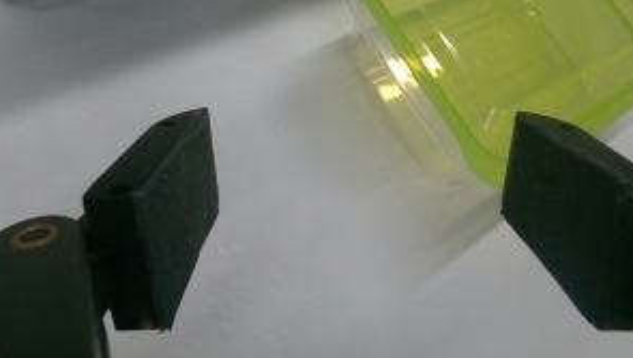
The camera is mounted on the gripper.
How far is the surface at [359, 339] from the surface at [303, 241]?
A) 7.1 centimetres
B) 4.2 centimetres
B
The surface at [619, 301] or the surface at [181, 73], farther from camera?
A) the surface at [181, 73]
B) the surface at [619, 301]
A
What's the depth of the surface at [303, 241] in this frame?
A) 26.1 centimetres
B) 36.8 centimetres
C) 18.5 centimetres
C
